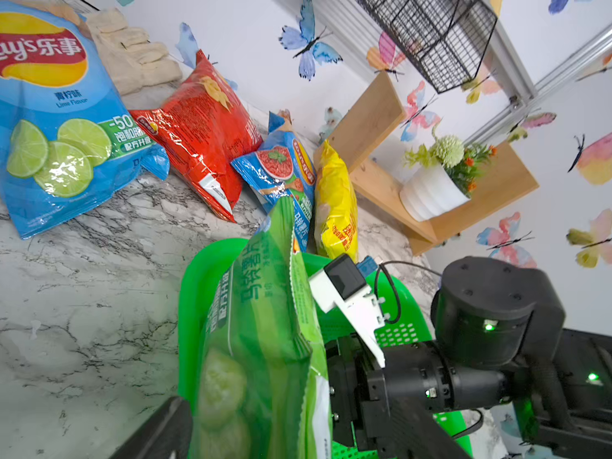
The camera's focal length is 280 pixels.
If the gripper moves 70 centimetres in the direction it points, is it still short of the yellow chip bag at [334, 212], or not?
Nope
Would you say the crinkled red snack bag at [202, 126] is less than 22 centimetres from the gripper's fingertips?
Nope
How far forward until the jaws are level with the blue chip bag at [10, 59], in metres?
0.214 metres
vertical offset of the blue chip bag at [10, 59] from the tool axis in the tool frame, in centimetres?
Up: 11.9 centimetres
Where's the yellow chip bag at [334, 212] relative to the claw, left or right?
Right
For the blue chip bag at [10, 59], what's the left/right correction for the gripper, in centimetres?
Left: 23.5 centimetres
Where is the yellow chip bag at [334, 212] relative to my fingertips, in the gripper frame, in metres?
Right: 0.067 metres; down: 0.049 metres; forward: 0.333 metres
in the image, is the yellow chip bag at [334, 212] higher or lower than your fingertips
Higher
